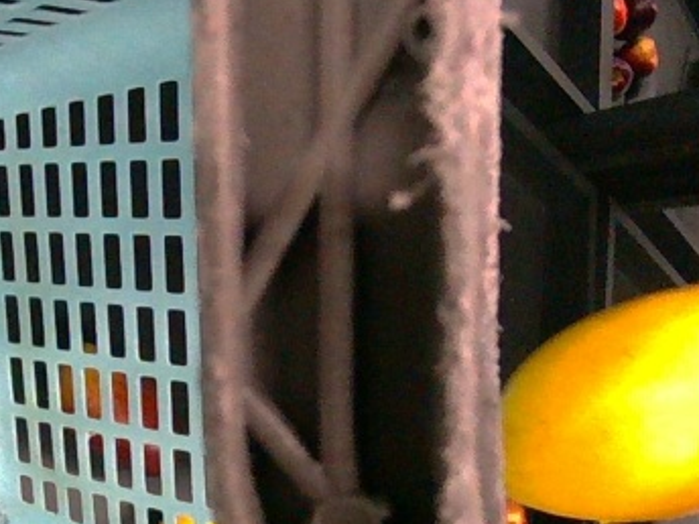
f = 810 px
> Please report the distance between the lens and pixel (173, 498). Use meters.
0.282 m
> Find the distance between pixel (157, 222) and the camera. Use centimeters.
27.0 cm
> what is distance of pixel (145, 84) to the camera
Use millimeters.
269 mm
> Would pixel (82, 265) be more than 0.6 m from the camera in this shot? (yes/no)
No
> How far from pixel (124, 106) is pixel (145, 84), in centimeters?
1.1 cm
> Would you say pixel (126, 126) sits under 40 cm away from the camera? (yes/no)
Yes
